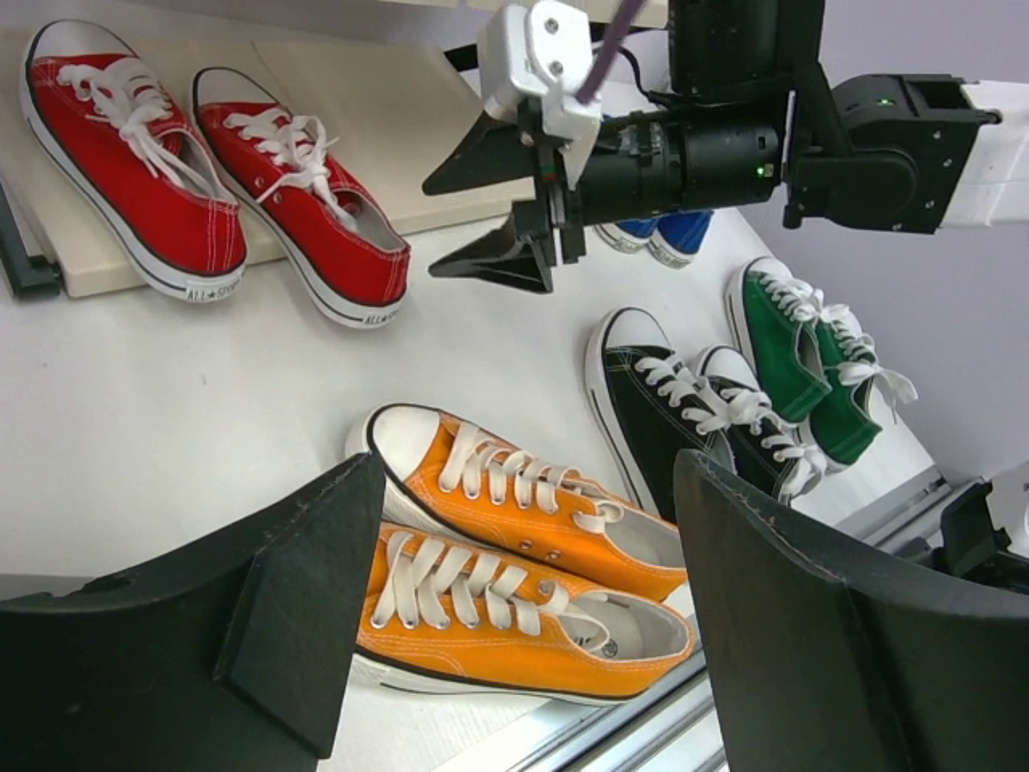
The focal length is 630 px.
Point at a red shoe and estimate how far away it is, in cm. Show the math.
Location: (98, 111)
Edge pixels: (89, 197), (187, 122)
Span in the image = √((187 - 89)² + (197 - 122)²) = 123 px
Physical span ≈ 7.9 cm
Distance = focal length × physical span / span in the image = 630 × 7.9 / 123 = 40.5 cm
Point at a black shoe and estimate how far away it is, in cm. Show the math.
Location: (651, 414)
Edge pixels: (605, 435), (695, 390)
Span in the image = √((695 - 605)² + (435 - 390)²) = 101 px
Physical span ≈ 8.4 cm
Distance = focal length × physical span / span in the image = 630 × 8.4 / 101 = 52.4 cm
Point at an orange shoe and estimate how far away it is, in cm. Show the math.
Location: (462, 618)
Edge pixels: (511, 691), (542, 567)
Span in the image = √((542 - 511)² + (691 - 567)²) = 128 px
Physical span ≈ 7.2 cm
Distance = focal length × physical span / span in the image = 630 × 7.2 / 128 = 35.4 cm
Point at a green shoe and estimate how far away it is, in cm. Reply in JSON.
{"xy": [774, 309], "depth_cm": 68.7}
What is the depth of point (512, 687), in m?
0.36
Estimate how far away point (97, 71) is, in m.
0.42
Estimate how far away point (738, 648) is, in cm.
10.3
